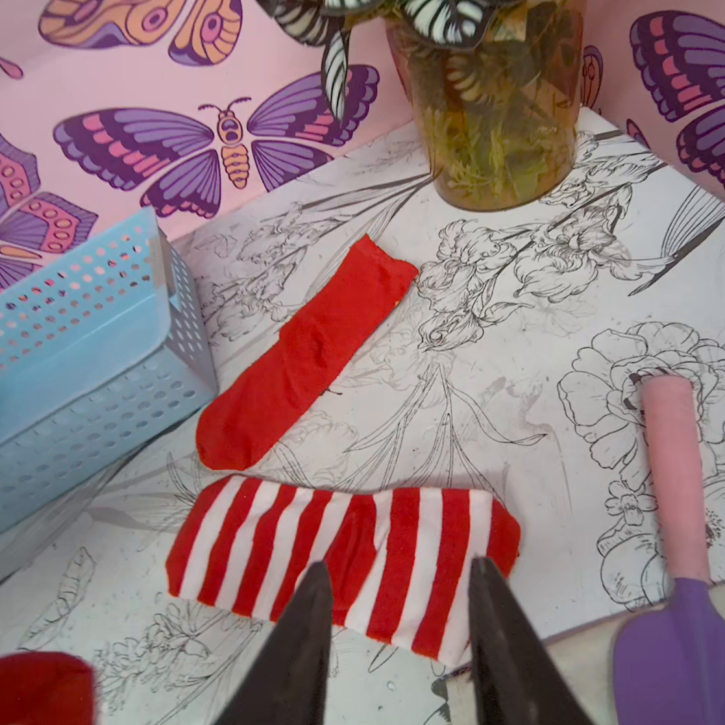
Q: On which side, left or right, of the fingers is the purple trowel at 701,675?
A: Right
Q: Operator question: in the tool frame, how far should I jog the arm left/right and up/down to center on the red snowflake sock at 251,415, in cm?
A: Left 12.2 centimetres, down 12.5 centimetres
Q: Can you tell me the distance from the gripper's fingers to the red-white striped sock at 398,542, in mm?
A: 167 millimetres
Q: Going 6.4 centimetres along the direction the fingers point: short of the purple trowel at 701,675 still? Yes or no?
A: No
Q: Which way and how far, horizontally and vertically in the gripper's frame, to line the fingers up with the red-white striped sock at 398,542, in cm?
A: Left 0.1 centimetres, down 12.3 centimetres
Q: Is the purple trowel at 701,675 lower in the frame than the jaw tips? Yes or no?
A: Yes
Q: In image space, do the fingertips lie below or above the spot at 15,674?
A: Above
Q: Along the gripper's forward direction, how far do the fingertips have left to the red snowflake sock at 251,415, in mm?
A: 230 millimetres
